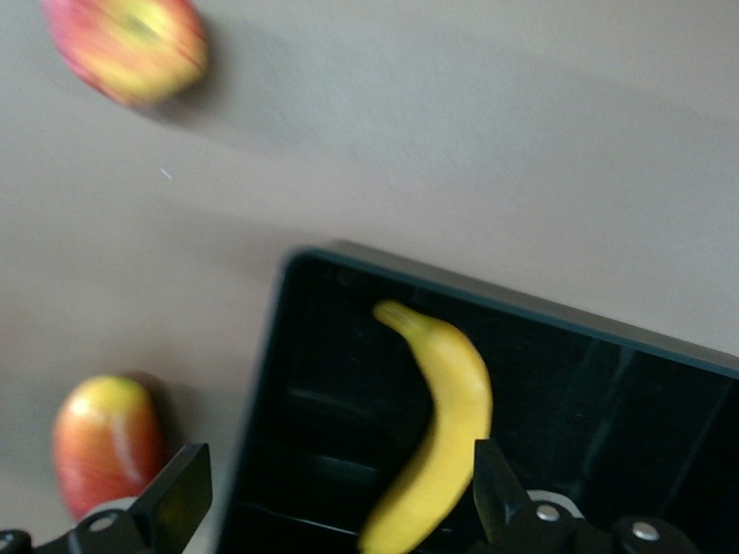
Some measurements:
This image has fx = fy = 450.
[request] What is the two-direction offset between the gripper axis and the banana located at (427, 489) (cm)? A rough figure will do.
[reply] 5 cm to the right; 9 cm down
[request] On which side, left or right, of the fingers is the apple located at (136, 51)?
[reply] left
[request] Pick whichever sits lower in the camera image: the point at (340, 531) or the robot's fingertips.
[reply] the point at (340, 531)
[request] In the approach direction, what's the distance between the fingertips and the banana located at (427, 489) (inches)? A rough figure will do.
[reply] 5 in
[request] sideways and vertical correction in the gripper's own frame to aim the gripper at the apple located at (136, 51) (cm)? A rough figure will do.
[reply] 12 cm to the left; 18 cm up
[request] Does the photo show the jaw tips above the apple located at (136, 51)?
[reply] no
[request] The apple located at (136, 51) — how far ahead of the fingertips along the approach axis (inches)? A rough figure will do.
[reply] 4 in
